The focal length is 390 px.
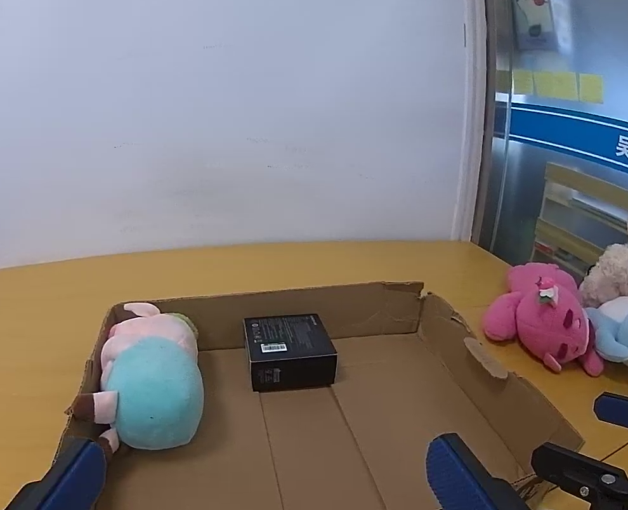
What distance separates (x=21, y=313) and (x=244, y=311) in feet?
1.449

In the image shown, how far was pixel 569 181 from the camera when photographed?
0.831 metres

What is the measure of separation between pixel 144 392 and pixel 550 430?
38.1 cm

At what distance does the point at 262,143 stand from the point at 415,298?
1.701 ft

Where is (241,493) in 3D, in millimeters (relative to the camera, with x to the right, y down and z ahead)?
(-59, 203, 285)

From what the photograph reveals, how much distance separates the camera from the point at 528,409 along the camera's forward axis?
33.9 centimetres

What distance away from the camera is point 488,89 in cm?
99.2

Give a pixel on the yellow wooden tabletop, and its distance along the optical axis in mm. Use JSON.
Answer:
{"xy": [11, 341], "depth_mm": 470}

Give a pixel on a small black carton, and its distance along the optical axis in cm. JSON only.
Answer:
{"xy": [291, 352], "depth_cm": 42.6}

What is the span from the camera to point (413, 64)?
0.917 meters

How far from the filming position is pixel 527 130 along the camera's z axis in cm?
94.4

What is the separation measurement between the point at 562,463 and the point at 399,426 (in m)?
0.265

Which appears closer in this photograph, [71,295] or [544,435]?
[544,435]

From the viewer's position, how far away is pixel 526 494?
24.2 centimetres

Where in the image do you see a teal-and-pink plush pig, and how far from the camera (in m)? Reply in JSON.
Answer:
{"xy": [153, 385], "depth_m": 0.291}

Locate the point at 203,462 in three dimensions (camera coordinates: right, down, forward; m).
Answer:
(-0.100, 0.190, 0.314)

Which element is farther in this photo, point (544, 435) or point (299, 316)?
point (299, 316)

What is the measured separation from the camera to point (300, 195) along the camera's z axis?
0.946m

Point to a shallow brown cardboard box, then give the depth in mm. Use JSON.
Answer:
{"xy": [486, 392], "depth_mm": 407}

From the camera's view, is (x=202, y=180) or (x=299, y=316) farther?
(x=202, y=180)

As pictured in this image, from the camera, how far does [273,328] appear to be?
0.474 meters
